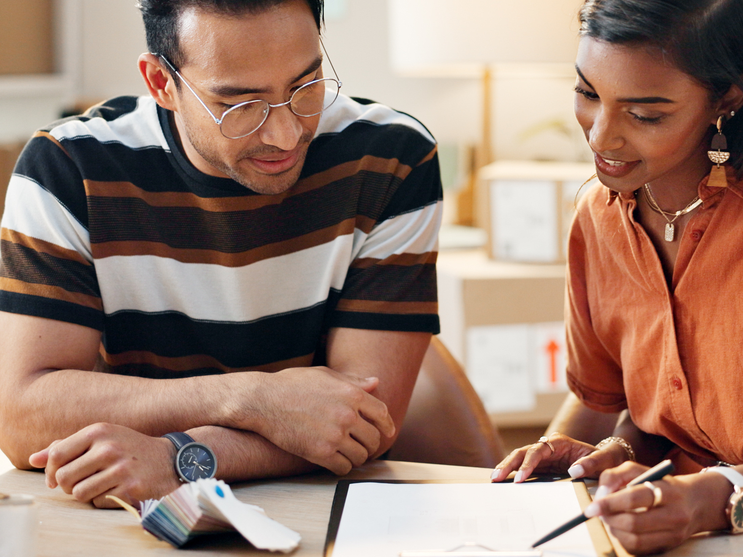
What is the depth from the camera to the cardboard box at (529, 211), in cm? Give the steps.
Edge pixels: (478, 172), (594, 172)
Real size across the line of sight ≈ 28.6 cm
Apparent size = 594 - 478 = 116 px
Focal length ≈ 1100 px
Distance from the camera = focal length · real size / apparent size = 1100 · 28.6 / 116 = 271.2 cm
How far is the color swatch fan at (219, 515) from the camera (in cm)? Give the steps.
Edge pixels: (141, 524), (297, 533)
Real size across the line of sight ≈ 13.8 cm
Apparent size = √((297 - 141)² + (533 - 524)²) = 156 px
Distance from the camera = focal length · real size / apparent size = 1100 · 13.8 / 156 = 97.3 cm
